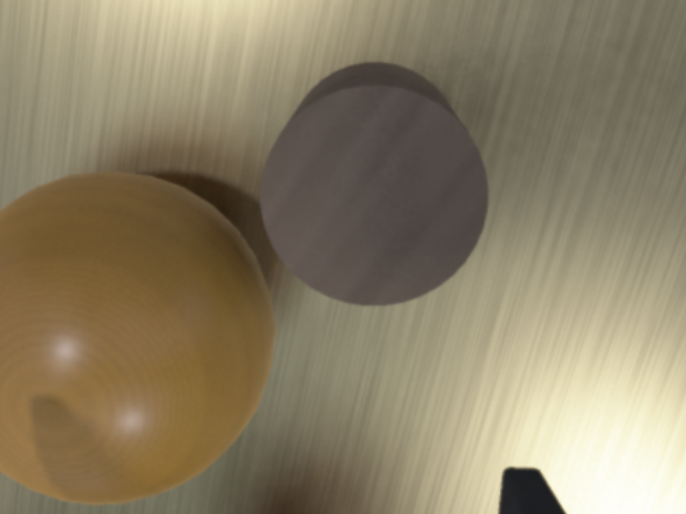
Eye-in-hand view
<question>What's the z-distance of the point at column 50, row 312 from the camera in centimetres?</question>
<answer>11.4</answer>
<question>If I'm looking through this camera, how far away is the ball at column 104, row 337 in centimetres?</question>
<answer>11.4</answer>
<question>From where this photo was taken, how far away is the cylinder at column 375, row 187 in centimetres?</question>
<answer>11.9</answer>
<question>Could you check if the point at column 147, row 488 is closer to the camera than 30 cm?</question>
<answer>yes</answer>
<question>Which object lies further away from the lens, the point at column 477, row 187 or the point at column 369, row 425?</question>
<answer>point at column 369, row 425</answer>
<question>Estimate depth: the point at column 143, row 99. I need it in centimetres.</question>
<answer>15.7</answer>
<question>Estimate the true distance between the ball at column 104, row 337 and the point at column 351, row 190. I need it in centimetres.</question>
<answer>4.1</answer>
